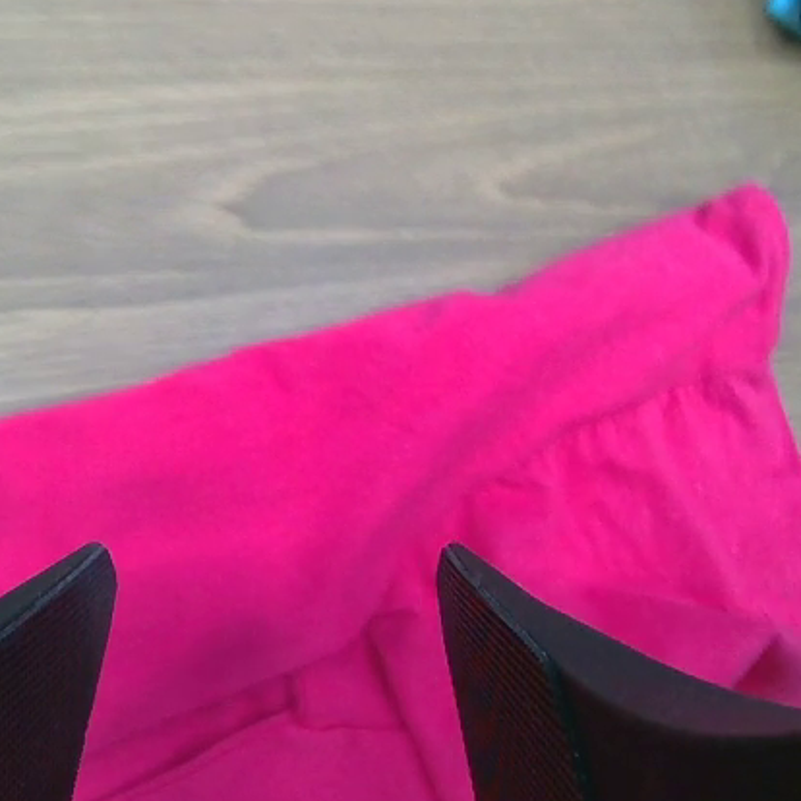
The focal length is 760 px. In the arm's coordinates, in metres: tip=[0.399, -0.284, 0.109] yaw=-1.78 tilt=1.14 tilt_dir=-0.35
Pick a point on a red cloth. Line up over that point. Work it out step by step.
Red cloth: pixel (579, 424)
Going straight down, the gripper lands at: (206, 595)
Gap right in the picture ≈ 0.129 m
Gap up in the picture ≈ 0.061 m
Picture right, in the arm's axes = (cos(yaw), sin(yaw)) = (cos(-1.78), sin(-1.78)) = (-0.208, -0.978)
Picture up, in the arm's axes = (-sin(yaw), cos(yaw)) = (0.978, -0.208)
Move = gap right · picture right + gap up · picture up = 0.129 · (-0.208, -0.978) + 0.061 · (0.978, -0.208) = (0.033, -0.139) m
Goal = tip + move = (0.399, -0.284) + (0.033, -0.139) = (0.432, -0.423) m
Length of the move = √(0.033² + (-0.139)²) = 0.143 m
Lined up before the move (within 0.02 m)? 0.143 ≥ 0.02, so no
